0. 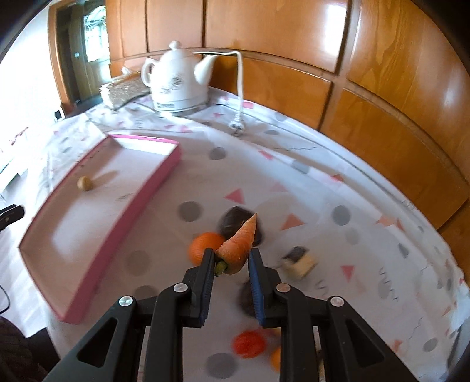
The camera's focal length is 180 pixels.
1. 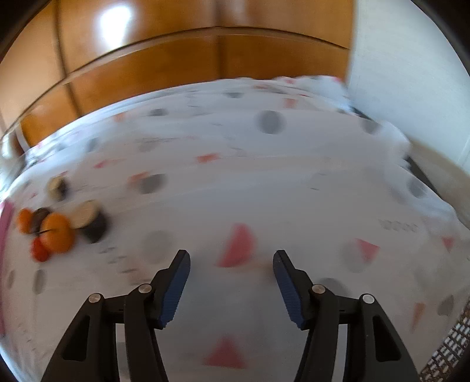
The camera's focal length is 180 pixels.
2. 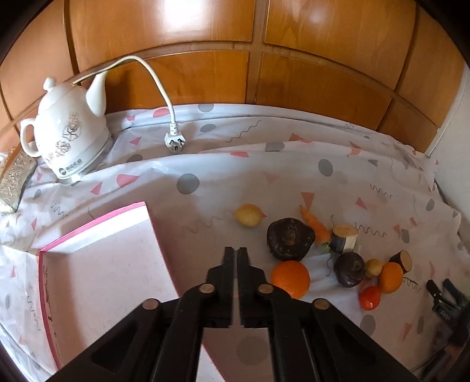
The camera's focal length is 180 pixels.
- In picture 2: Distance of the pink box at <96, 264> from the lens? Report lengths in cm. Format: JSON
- {"estimate_cm": 15.6}
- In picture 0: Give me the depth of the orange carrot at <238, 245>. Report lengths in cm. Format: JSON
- {"estimate_cm": 12.0}
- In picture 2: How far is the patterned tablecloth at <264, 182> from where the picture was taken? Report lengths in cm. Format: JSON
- {"estimate_cm": 24.1}
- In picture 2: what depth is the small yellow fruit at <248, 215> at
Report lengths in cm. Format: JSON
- {"estimate_cm": 19.3}
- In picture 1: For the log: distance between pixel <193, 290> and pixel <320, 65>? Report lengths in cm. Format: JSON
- {"estimate_cm": 55.7}
